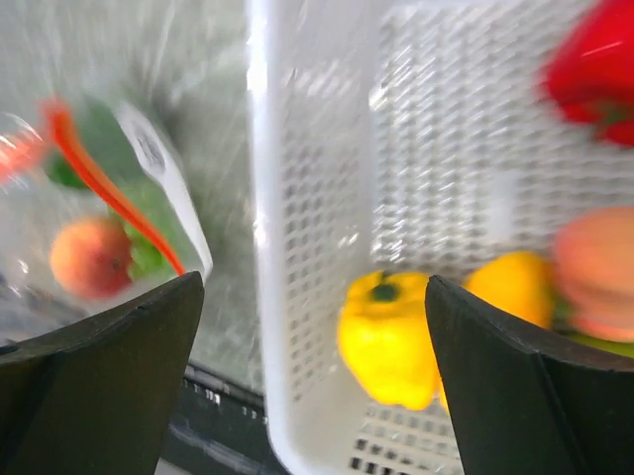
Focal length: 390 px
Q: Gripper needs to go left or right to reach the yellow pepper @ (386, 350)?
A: right
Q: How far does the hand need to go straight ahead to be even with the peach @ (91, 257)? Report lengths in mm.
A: 116
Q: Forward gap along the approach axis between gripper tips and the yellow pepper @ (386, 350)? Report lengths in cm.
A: 1.9
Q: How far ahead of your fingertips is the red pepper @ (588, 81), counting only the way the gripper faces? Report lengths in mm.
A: 93
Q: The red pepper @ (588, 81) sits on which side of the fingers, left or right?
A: right
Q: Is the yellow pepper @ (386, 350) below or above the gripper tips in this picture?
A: below
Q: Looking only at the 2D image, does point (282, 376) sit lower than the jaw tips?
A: yes
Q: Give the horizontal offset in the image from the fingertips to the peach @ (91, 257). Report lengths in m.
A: 0.197 to the left
